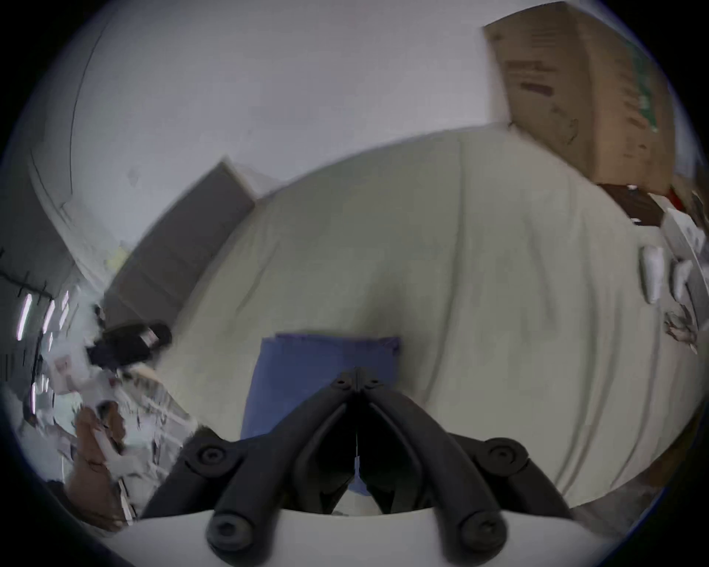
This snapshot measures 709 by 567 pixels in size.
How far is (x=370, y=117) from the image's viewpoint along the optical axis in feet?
2.484

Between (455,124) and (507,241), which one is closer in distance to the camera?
(507,241)

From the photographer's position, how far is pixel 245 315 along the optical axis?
1.499 ft

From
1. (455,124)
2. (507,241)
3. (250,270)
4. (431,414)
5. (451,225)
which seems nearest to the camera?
(431,414)

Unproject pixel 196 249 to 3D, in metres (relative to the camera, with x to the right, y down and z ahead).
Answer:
(-0.765, -0.166, 0.821)

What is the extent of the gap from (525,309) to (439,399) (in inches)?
6.26

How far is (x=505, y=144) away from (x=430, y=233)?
0.524 meters

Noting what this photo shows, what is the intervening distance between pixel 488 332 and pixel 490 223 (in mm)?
213

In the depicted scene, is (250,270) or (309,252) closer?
(309,252)

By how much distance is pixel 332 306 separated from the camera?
35.7 centimetres

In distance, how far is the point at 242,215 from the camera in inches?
42.62

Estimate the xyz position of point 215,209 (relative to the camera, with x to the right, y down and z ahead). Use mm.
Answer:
(-749, -399, 923)

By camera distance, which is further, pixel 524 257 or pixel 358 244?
pixel 358 244

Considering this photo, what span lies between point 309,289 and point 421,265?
8.62 inches

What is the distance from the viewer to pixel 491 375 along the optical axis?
0.628 ft

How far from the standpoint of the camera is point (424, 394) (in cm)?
21.4

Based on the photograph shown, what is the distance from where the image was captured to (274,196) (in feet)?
3.355

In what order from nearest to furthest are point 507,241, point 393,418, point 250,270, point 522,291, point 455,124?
point 393,418
point 522,291
point 507,241
point 250,270
point 455,124

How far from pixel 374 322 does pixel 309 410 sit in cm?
24.0

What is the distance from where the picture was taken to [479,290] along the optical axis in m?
0.260

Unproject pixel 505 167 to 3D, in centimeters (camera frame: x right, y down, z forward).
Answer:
(39.3, -30.3, 39.8)

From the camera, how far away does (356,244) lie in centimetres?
43.7

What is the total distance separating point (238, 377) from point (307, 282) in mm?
241
